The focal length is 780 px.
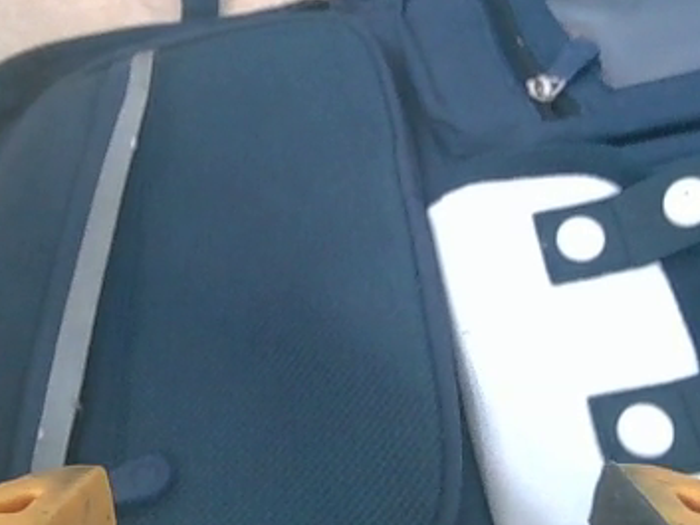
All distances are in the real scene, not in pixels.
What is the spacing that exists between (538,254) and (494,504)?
0.243ft

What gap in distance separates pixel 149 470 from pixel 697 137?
199mm

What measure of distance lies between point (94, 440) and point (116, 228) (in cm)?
7.6

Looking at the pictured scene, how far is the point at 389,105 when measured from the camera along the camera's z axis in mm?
278

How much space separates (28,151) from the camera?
0.305 m

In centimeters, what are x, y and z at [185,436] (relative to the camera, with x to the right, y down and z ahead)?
(-4.7, 4.9, 22.4)

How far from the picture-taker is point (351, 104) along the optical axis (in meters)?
0.283

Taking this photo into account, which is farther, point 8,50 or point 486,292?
point 8,50

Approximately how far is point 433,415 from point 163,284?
0.097 meters

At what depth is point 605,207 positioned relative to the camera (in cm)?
24.0

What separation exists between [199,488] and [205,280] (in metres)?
0.067

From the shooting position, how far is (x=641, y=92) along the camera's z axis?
0.877 ft

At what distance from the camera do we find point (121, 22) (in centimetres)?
46.4

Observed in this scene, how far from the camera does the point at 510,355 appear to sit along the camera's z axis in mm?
220

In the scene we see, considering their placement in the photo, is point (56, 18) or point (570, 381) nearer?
point (570, 381)

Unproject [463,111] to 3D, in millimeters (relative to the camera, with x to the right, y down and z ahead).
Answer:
(40, -53, 271)

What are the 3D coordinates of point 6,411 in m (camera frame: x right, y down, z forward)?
(-0.100, 0.043, 0.230)

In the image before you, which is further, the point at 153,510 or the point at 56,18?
the point at 56,18

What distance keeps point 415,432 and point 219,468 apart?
0.055 meters

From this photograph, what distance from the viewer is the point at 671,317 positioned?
221 millimetres

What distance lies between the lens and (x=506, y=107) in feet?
0.882
